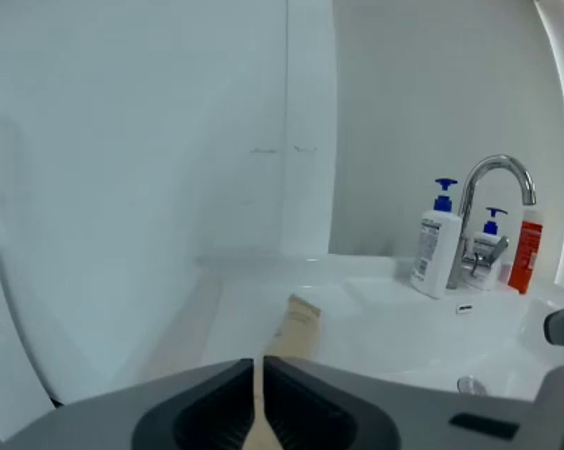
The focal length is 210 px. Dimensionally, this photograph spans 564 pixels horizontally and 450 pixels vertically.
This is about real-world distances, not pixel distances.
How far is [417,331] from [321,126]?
0.366m

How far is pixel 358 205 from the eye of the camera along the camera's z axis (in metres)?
0.546

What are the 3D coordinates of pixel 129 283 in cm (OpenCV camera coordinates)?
(-32.4, 12.0, 37.2)

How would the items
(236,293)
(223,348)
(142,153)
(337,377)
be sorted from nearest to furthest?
(337,377), (223,348), (236,293), (142,153)

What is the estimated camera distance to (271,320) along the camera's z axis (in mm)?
250

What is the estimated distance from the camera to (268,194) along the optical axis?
0.384m

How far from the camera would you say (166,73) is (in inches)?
13.15

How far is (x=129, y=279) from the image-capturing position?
37.1cm

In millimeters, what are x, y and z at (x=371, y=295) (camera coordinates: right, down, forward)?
(154, 116, 338)

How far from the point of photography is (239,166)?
0.372m

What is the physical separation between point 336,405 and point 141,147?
18.04 inches

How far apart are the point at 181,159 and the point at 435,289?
50.5 centimetres

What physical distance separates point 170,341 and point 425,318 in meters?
0.351

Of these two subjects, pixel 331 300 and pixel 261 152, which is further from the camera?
pixel 261 152

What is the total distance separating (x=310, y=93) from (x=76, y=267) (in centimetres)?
62.4

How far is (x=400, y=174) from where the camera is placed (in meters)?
0.547

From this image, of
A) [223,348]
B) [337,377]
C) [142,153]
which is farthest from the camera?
[142,153]

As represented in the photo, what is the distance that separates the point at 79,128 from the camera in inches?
12.69

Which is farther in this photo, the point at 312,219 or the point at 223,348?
the point at 312,219

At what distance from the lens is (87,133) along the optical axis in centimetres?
32.7

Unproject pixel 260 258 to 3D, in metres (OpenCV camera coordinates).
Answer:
(-0.040, 0.062, 0.386)

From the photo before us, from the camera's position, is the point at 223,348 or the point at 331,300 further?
the point at 331,300

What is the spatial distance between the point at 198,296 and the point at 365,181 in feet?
1.571
